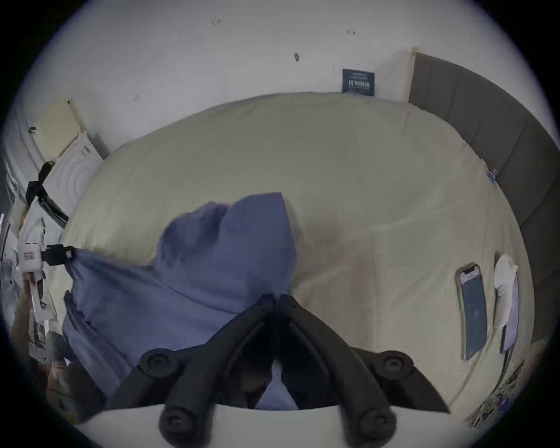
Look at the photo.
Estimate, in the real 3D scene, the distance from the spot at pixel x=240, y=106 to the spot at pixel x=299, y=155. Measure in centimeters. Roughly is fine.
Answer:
52 cm.
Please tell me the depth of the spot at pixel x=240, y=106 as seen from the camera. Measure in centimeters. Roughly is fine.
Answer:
59 cm.
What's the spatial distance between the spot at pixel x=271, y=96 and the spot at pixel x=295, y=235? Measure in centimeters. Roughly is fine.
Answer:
75 cm.
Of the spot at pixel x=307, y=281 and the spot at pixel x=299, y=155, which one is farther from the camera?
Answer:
The spot at pixel x=299, y=155.
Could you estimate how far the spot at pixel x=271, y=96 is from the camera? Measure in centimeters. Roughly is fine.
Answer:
63 cm.
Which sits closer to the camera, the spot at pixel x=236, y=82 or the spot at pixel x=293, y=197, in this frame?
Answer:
The spot at pixel x=293, y=197.
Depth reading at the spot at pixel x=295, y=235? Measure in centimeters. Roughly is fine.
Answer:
22 cm.
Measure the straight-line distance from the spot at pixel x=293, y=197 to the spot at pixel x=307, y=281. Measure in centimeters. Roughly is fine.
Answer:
12 cm.
